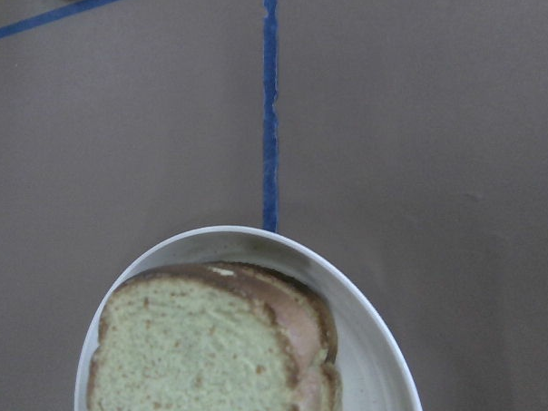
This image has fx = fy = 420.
How much further from the lens than the spot at (x=141, y=276) is the spot at (x=280, y=194) in centimeters?
Answer:
5.5
How much further from the lens than the spot at (x=449, y=272) is the spot at (x=48, y=296) in centimeters?
Answer:
10.3
I want to know how far the spot at (x=469, y=45) is from the camera. Use centimeters.
Answer:
21.5
distance from camera to the spot at (x=537, y=249) in centimeters?
Answer:
19.6
So how far away from us is the spot at (x=445, y=380) in this picture in centimeters?
Answer:
20.6
